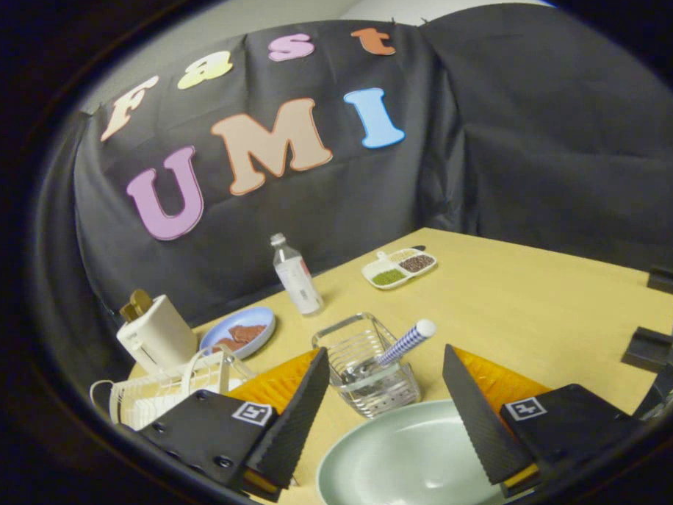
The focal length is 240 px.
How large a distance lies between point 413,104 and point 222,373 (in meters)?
1.04

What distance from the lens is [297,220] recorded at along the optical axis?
774 millimetres

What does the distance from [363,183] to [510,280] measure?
0.59m

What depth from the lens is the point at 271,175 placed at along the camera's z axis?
719mm

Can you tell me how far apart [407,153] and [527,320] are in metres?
0.74

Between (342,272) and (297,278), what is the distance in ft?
0.76

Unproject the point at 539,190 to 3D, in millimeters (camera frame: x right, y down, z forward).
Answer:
(690, -265, 591)

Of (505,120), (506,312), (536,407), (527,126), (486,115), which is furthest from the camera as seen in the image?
(486,115)

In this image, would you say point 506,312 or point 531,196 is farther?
point 531,196

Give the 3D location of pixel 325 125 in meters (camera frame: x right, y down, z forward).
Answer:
(-0.063, -0.490, 0.710)

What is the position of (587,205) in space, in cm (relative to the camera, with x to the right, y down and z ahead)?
(75.3, -18.6, 41.8)

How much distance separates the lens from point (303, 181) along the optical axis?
2.447 feet

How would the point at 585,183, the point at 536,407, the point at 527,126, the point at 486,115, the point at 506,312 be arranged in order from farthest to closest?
the point at 486,115 → the point at 527,126 → the point at 585,183 → the point at 506,312 → the point at 536,407

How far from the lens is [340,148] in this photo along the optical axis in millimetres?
742

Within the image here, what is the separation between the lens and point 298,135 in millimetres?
703

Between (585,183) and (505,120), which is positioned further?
(505,120)

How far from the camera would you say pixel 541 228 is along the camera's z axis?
0.64 metres

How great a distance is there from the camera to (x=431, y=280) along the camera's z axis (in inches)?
17.61

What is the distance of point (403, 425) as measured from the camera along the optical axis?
0.17 metres

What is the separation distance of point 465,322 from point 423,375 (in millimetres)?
115

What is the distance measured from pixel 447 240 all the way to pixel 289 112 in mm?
698

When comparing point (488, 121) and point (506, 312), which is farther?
point (488, 121)

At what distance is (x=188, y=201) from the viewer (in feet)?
2.19
